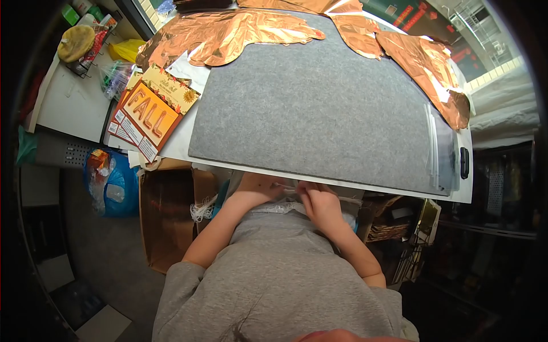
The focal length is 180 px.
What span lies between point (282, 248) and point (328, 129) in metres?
0.25

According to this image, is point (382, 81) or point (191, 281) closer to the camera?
point (191, 281)

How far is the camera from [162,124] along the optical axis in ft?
0.91

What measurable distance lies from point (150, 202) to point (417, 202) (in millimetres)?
1234

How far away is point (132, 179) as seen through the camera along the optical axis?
0.65 meters

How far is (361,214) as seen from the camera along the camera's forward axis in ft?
2.13

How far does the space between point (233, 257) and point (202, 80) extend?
33.8cm

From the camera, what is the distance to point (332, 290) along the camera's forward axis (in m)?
0.21

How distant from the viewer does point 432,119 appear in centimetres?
32.7

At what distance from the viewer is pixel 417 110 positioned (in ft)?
1.07

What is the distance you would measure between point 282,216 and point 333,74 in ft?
1.16

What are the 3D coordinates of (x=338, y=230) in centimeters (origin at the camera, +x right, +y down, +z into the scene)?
(12.7, 13.1, 33.9)

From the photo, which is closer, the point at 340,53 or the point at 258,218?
the point at 340,53

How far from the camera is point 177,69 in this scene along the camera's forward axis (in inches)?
11.71

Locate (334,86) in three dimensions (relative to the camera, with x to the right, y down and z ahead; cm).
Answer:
(11.2, -16.5, 31.0)

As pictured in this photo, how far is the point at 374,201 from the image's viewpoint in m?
0.64

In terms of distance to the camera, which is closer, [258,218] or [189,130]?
[189,130]

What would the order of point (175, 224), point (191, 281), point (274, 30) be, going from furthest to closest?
point (175, 224) > point (274, 30) > point (191, 281)

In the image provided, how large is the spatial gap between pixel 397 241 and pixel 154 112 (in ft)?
3.21

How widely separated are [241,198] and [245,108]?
199 mm

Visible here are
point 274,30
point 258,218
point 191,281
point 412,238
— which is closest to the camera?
point 191,281

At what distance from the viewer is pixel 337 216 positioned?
343mm

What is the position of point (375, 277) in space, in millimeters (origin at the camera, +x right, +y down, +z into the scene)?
(245, 276, 331)
